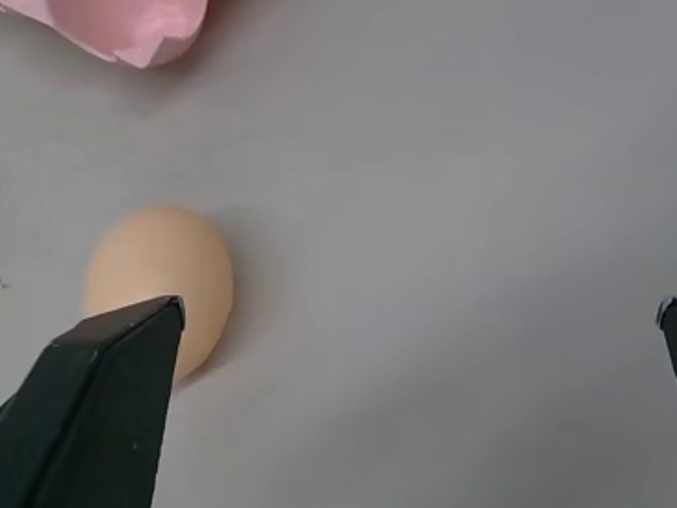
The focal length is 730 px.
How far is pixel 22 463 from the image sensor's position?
61mm

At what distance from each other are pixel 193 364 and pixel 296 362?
1.07 inches

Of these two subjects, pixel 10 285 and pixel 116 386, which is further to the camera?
pixel 10 285

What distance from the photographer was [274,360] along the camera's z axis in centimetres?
19.5

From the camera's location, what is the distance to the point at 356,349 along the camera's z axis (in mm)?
192

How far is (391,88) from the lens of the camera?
0.740ft

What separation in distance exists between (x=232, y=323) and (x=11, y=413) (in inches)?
5.30

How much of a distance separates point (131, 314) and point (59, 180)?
0.154 metres

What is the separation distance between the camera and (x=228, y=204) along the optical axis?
0.217 metres

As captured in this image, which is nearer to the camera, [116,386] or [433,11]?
[116,386]

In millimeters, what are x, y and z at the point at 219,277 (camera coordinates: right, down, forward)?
(-31, 6, 187)

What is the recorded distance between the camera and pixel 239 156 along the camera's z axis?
22.3cm

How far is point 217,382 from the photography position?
195 millimetres

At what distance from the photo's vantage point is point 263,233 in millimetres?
212

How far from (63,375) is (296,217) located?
14.4 centimetres

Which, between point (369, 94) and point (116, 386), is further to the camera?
point (369, 94)

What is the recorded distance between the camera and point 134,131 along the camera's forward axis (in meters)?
0.234

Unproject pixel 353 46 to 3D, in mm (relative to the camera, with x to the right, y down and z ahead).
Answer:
(5, -66, 234)

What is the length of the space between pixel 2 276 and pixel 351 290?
10.7 cm

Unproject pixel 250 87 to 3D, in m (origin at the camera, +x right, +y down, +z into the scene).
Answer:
(-0.028, -0.053, 0.234)

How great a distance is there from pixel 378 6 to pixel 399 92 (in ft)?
0.114
